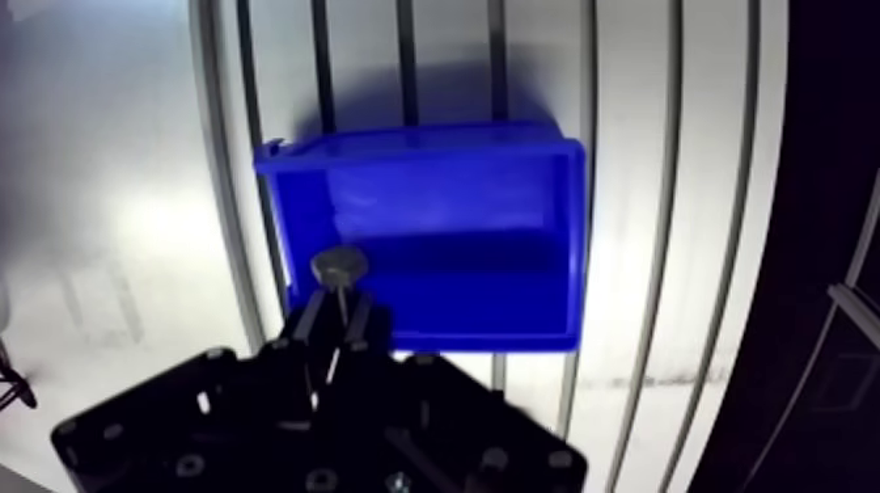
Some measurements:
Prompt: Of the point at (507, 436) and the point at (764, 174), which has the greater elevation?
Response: the point at (507, 436)

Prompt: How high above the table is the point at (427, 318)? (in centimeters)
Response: 5.0 centimetres

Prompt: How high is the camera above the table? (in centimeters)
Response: 27.6 centimetres

